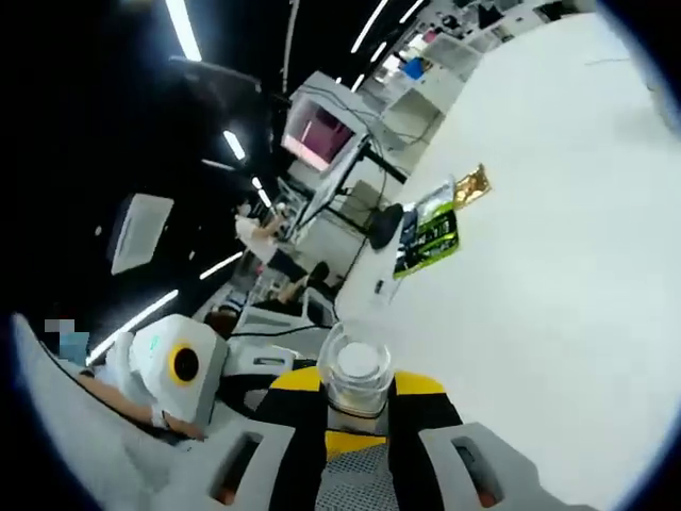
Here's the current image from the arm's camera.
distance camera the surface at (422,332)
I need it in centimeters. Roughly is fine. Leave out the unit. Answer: 21
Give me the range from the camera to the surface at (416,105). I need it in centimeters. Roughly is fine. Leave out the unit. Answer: 262
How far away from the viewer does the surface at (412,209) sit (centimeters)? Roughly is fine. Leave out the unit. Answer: 37
